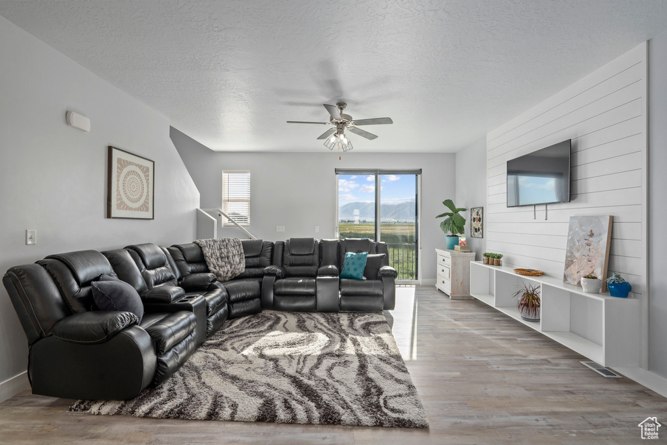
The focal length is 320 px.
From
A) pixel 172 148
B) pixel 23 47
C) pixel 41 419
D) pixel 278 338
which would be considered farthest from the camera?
pixel 172 148

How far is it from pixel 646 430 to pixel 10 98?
4868 mm

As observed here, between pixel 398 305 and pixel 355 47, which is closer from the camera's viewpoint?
pixel 355 47

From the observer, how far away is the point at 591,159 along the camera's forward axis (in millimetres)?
3068

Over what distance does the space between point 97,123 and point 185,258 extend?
1832mm

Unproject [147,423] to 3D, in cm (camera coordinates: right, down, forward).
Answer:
(-117, 127, 201)

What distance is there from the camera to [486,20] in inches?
89.4

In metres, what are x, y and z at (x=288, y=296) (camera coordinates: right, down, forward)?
(-0.62, 1.04, 4.46)

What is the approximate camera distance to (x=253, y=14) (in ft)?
7.27

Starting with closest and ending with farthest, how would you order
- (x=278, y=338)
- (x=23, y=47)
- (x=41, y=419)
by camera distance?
(x=41, y=419)
(x=23, y=47)
(x=278, y=338)

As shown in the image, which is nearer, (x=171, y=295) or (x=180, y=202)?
(x=171, y=295)

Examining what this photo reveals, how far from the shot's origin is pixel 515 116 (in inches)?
172

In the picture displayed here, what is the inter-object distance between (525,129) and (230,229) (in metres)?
5.37

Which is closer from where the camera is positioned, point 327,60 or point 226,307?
point 327,60

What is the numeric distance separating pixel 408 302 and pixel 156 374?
3.77m

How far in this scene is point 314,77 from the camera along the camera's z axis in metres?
3.18

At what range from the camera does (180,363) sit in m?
2.59

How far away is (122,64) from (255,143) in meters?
2.95

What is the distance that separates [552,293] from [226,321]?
3.70m

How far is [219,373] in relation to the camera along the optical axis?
2.64 metres

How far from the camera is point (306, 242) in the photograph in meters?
5.17

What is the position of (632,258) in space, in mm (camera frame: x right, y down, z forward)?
(2457, 300, 2625)

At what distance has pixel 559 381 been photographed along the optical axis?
2570 mm
